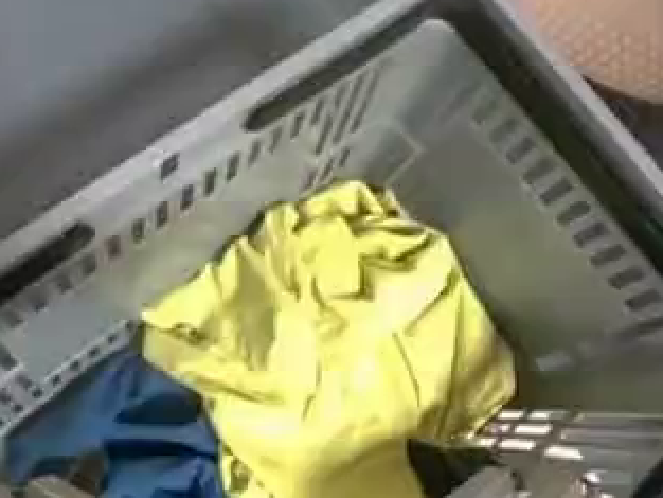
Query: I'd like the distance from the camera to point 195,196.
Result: 38.3 centimeters
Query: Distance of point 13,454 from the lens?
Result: 44.0 centimeters
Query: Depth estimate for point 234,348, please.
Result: 46.2 centimeters
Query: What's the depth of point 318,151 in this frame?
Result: 48.0 centimeters
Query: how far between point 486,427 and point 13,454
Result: 33.3 centimeters
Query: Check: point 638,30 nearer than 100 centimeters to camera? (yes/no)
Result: Yes
